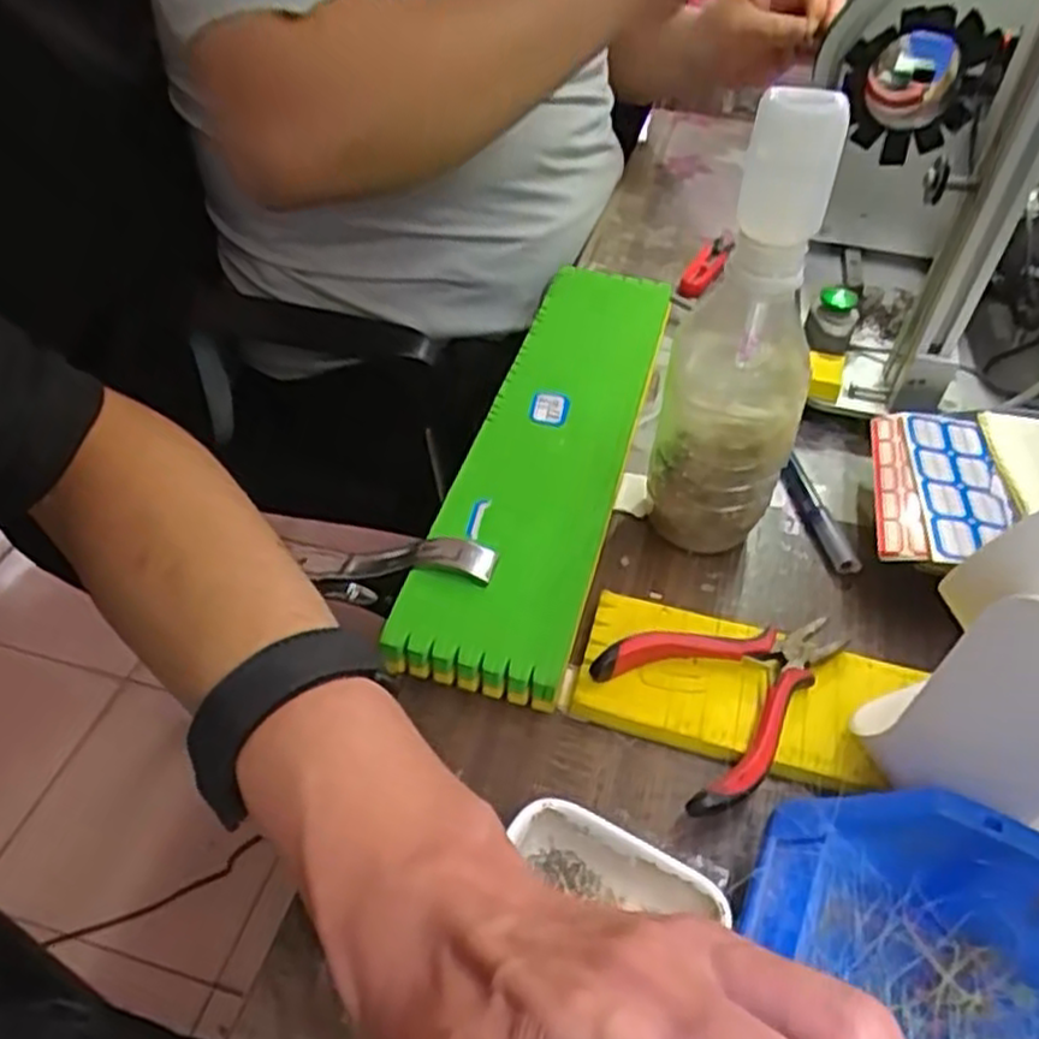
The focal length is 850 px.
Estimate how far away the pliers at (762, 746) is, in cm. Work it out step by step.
Edges: (601, 652), (840, 652)
Actual span across the view ≈ 10.2 cm
Span in the image = 840 - 601 = 239 px
Depth = focal length × actual span / span in the image = 850 × 10.2 / 239 = 36.3 cm
